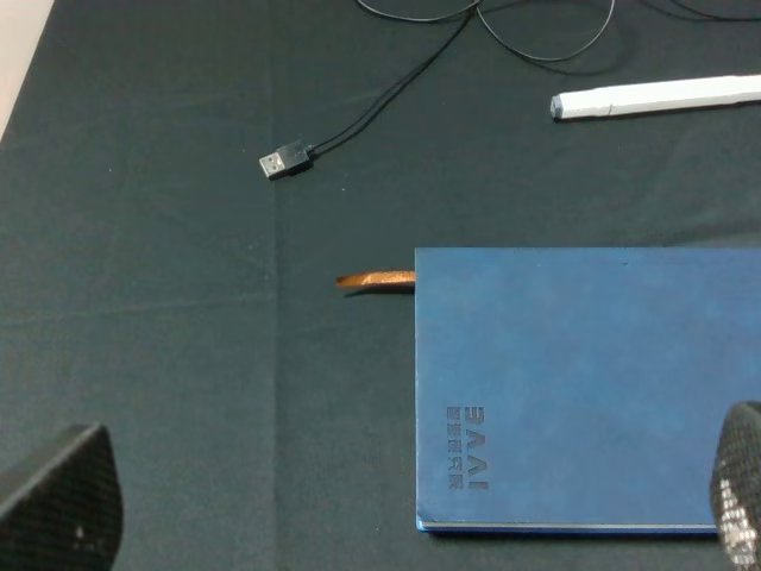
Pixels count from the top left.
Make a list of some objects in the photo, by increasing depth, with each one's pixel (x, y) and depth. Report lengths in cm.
1. blue notebook: [586, 390]; 36.1 cm
2. black USB cable: [295, 157]; 46.1 cm
3. white pen: [722, 91]; 47.3 cm

